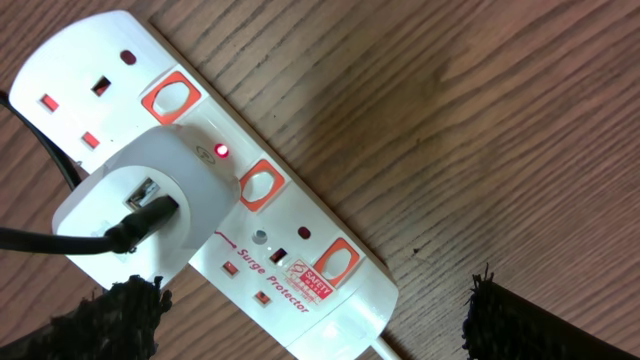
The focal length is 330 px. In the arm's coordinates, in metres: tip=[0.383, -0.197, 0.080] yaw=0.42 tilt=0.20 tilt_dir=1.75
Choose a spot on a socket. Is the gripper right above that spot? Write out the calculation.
Socket: pixel (311, 254)
Going straight down, the gripper lands at: (311, 219)
Offset right in the picture ≈ 0.000 m
Offset up in the picture ≈ -0.017 m
Picture right, in the arm's axes = (cos(yaw), sin(yaw)) = (cos(0.42), sin(0.42)) = (0.913, 0.408)
Picture up, in the arm's axes = (-sin(yaw), cos(yaw)) = (-0.408, 0.913)
Move = offset right × picture right + offset up × picture up = 0.000 × (0.913, 0.408) + (-0.017) × (-0.408, 0.913) = (0.007, -0.016) m
New position = tip + move = (0.383, -0.197) + (0.007, -0.016) = (0.390, -0.213) m
Distance to move = √(0.007² + (-0.016)²) = 0.017 m
Lined up (within 0.02 m)? 0.017 < 0.02, so yes
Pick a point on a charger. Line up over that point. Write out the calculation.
Charger: pixel (140, 216)
Going straight down, the gripper lands at: (311, 219)
Offset right in the picture ≈ -0.054 m
Offset up in the picture ≈ 0.021 m
Picture right, in the arm's axes = (cos(yaw), sin(yaw)) = (cos(0.42), sin(0.42)) = (0.913, 0.408)
Picture up, in the arm's axes = (-sin(yaw), cos(yaw)) = (-0.408, 0.913)
Move = offset right × picture right + offset up × picture up = -0.054 × (0.913, 0.408) + 0.021 × (-0.408, 0.913) = (-0.058, -0.003) m
New position = tip + move = (0.383, -0.197) + (-0.058, -0.003) = (0.325, -0.200) m
Distance to move = √((-0.058)² + (-0.003)²) = 0.058 m
Lined up before the move (within 0.02 m)? 0.058 ≥ 0.02, so no
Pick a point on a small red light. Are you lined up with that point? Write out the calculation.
Small red light: pixel (221, 151)
Going straight down, the gripper lands at: (311, 219)
Offset right in the picture ≈ -0.041 m
Offset up in the picture ≈ 0.034 m
Picture right, in the arm's axes = (cos(yaw), sin(yaw)) = (cos(0.42), sin(0.42)) = (0.913, 0.408)
Picture up, in the arm's axes = (-sin(yaw), cos(yaw)) = (-0.408, 0.913)
Move = offset right × picture right + offset up × picture up = -0.041 × (0.913, 0.408) + 0.034 × (-0.408, 0.913) = (-0.051, 0.014) m
New position = tip + move = (0.383, -0.197) + (-0.051, 0.014) = (0.332, -0.183) m
Distance to move = √((-0.051)² + 0.014²) = 0.053 m
Lined up (within 0.02 m)? 0.053 ≥ 0.02, so no
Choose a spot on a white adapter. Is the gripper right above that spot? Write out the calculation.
White adapter: pixel (119, 195)
Going straight down, the gripper lands at: (311, 219)
Offset right in the picture ≈ -0.070 m
Offset up in the picture ≈ 0.022 m
Picture right, in the arm's axes = (cos(yaw), sin(yaw)) = (cos(0.42), sin(0.42)) = (0.913, 0.408)
Picture up, in the arm's axes = (-sin(yaw), cos(yaw)) = (-0.408, 0.913)
Move = offset right × picture right + offset up × picture up = -0.070 × (0.913, 0.408) + 0.022 × (-0.408, 0.913) = (-0.073, -0.008) m
New position = tip + move = (0.383, -0.197) + (-0.073, -0.008) = (0.310, -0.205) m
Distance to move = √((-0.073)² + (-0.008)²) = 0.073 m
Lined up (within 0.02 m)? 0.073 ≥ 0.02, so no
